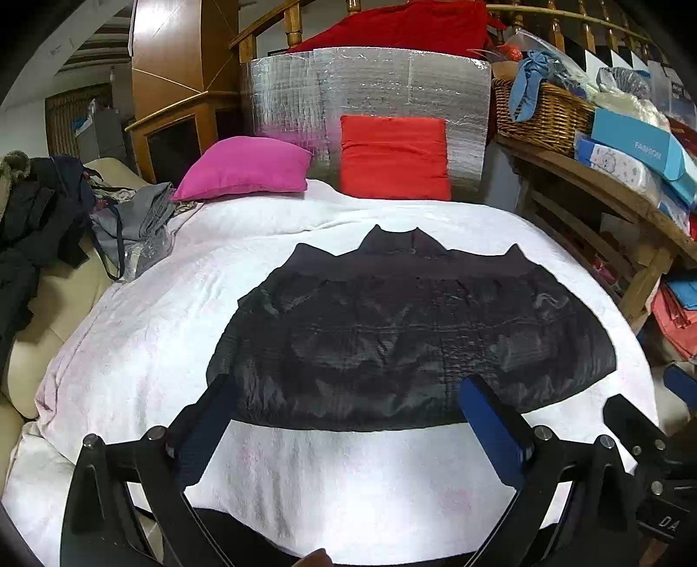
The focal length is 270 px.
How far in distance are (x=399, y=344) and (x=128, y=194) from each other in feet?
2.950

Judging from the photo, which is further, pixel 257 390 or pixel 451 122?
pixel 451 122

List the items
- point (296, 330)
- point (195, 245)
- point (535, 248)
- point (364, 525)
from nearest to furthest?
point (364, 525), point (296, 330), point (535, 248), point (195, 245)

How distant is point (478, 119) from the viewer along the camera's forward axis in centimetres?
74.0

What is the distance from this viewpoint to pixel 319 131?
0.874 m

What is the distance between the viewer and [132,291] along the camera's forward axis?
468 millimetres

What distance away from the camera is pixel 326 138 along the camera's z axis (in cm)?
89.0

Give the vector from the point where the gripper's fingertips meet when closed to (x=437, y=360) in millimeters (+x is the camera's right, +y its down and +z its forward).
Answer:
(89, 28, 116)

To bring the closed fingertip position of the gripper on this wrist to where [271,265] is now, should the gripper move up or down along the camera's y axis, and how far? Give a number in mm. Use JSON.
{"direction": "up", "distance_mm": 92}

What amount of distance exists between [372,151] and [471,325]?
2.442ft

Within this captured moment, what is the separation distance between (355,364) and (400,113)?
926 millimetres

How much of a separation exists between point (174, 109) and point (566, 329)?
46.94 inches

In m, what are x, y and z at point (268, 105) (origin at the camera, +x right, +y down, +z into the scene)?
(-0.302, -0.732, 0.801)

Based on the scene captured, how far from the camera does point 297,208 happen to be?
630 millimetres

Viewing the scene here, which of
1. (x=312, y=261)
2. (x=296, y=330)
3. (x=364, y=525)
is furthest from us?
(x=312, y=261)

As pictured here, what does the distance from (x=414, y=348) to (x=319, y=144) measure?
36.55 inches

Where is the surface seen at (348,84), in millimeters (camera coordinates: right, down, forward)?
(4, -764, 738)

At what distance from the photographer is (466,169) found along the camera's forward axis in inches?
35.02

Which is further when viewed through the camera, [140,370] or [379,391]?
[140,370]

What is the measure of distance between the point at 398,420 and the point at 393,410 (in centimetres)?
1.0

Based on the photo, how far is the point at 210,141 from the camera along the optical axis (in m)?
0.724

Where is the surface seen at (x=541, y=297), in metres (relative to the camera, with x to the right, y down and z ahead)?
(0.267, 0.001, 0.297)

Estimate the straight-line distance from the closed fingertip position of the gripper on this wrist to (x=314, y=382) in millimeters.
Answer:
130

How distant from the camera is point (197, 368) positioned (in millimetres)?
300

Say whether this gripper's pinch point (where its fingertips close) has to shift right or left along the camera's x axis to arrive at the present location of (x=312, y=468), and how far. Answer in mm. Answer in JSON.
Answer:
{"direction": "left", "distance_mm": 33}

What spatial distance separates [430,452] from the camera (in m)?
0.222

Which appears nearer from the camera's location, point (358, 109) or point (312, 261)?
point (312, 261)
